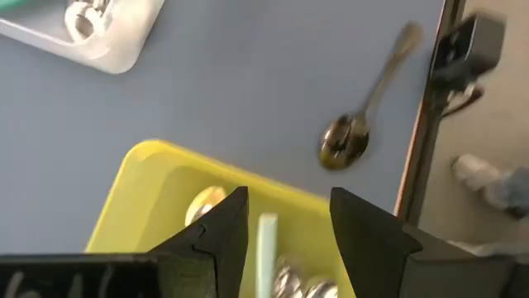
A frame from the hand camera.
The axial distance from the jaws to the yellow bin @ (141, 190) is 3.5 inches.
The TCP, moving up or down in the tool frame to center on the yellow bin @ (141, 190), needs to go 1.8 inches down.
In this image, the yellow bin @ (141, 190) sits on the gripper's left.
